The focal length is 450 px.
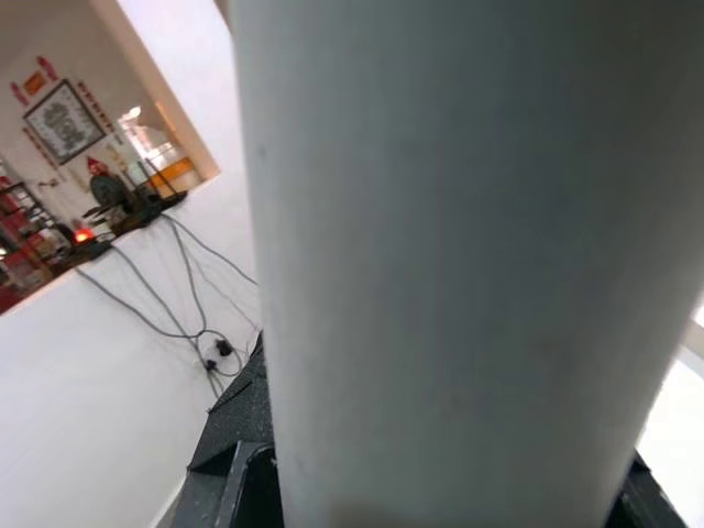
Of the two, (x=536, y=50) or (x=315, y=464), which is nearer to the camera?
(x=536, y=50)

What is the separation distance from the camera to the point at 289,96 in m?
0.041

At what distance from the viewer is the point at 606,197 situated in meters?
0.038

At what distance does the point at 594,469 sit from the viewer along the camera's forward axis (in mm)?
54

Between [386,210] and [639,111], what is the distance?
22 millimetres

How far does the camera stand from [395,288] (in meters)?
0.043

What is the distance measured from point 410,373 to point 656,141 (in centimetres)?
3.0

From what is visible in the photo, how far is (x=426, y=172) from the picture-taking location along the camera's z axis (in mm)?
38

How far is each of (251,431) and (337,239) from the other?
38 millimetres

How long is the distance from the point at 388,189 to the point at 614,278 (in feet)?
0.073

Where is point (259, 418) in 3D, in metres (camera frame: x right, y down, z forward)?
(-0.014, 0.024, 0.067)

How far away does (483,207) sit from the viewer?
0.038 metres

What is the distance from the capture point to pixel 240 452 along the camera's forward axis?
64mm

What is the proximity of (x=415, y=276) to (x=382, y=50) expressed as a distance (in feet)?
0.065

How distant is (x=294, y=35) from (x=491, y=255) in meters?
0.026

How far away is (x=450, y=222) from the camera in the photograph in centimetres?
3.9

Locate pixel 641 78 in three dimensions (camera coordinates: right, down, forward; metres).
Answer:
(0.023, -0.014, 0.035)

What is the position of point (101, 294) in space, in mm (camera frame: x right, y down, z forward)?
(-651, 89, 1165)

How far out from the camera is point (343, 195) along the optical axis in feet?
0.135
